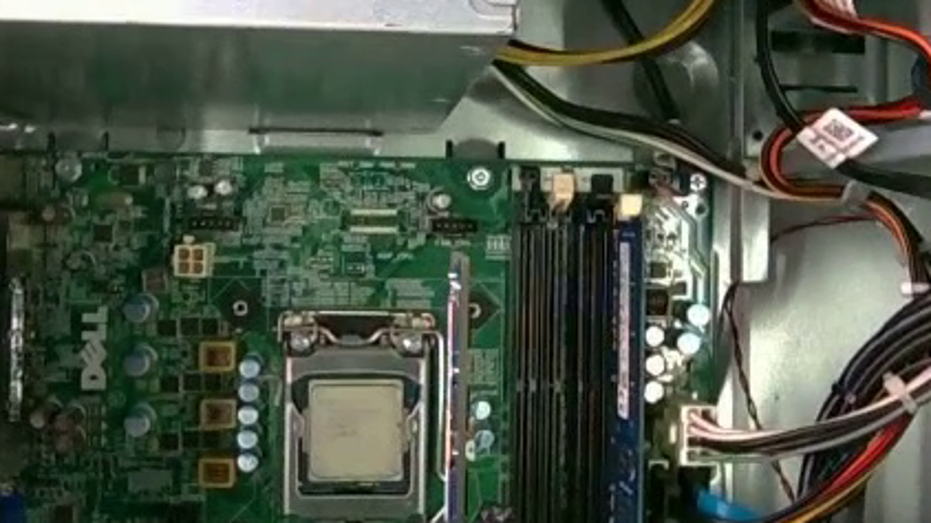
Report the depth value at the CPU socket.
roughly 27.8 cm

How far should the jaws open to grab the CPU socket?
roughly 4.5 cm

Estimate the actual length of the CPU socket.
roughly 6.6 cm

